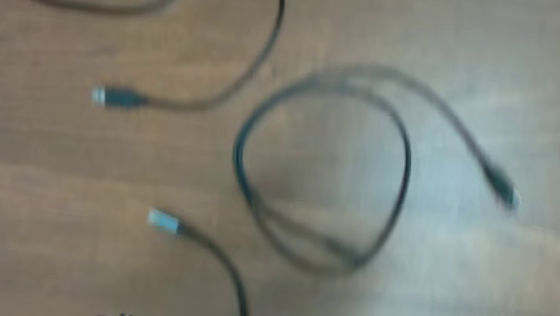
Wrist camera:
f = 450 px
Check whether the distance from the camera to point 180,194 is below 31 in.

yes

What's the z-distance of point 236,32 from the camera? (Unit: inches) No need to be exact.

17 in

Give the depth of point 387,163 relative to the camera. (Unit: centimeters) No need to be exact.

39 cm

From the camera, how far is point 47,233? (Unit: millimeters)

439 mm

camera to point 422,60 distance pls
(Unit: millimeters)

399 mm

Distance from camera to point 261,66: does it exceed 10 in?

yes

